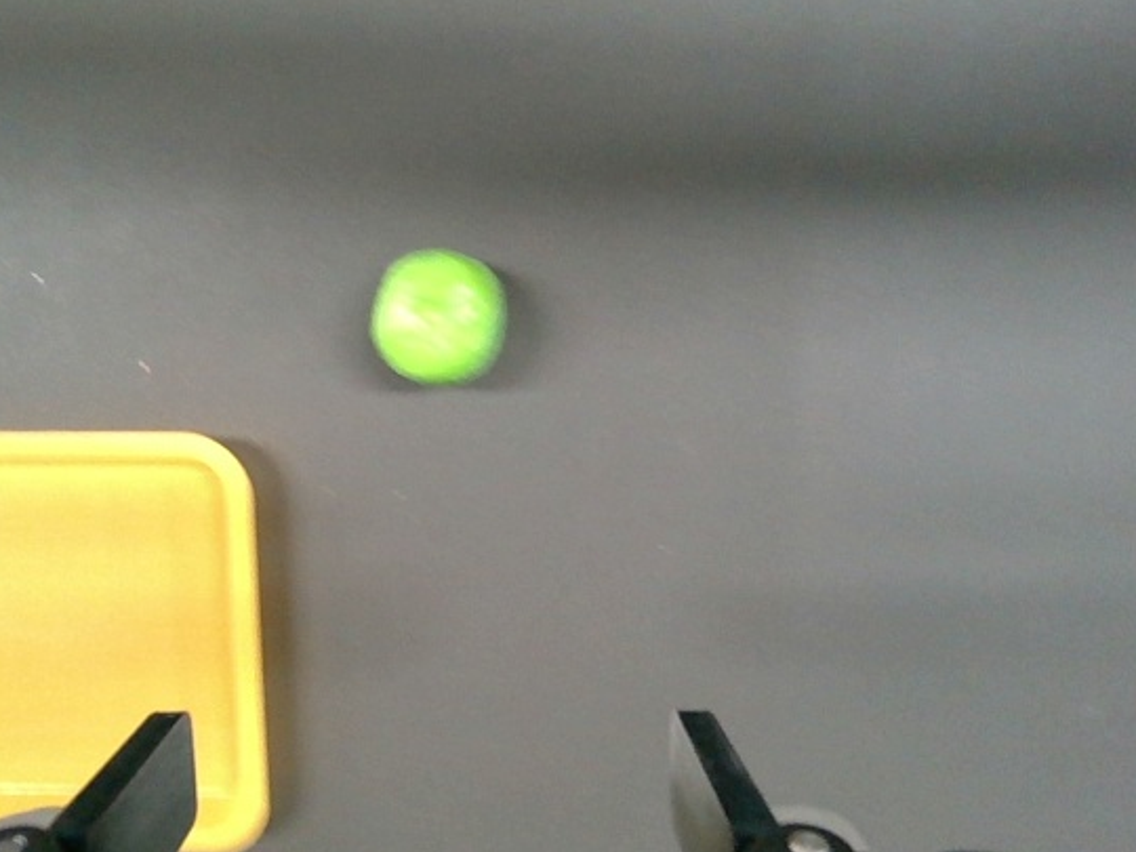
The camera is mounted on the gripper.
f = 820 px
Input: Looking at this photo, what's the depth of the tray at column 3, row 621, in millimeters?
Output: Approx. 514 millimeters.
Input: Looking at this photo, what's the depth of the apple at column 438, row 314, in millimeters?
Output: Approx. 415 millimeters.
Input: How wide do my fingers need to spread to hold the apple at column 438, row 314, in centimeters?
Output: Approx. 7.3 centimeters.
